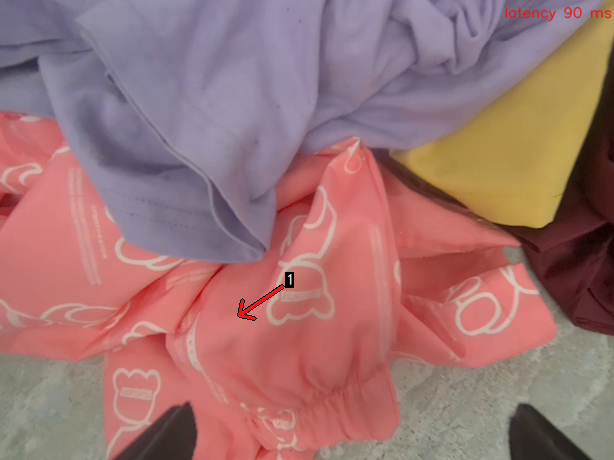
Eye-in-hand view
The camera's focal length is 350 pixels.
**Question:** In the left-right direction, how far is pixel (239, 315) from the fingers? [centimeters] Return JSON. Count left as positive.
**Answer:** {"left_cm": 4.7}

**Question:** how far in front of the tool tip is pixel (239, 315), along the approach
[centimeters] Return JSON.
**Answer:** {"estimate_cm": 5.6}

